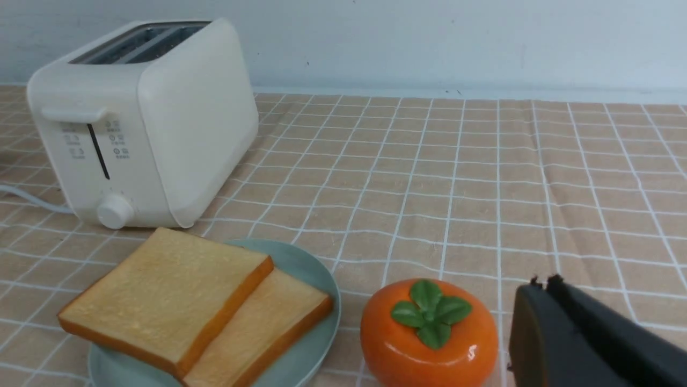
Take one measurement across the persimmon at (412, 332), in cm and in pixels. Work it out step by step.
Real size: about 8.6 cm
Edge pixels: (360, 332), (496, 332)
Apparent size = 496 - 360 = 136 px
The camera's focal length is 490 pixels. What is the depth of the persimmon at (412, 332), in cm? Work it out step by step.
Distance = focal length * real size / apparent size = 490 * 8.6 / 136 = 31.0 cm
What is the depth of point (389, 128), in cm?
66.8
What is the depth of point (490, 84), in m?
0.729
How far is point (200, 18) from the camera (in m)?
0.788
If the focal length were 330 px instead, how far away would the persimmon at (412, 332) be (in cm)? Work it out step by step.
Distance = focal length * real size / apparent size = 330 * 8.6 / 136 = 20.9 cm
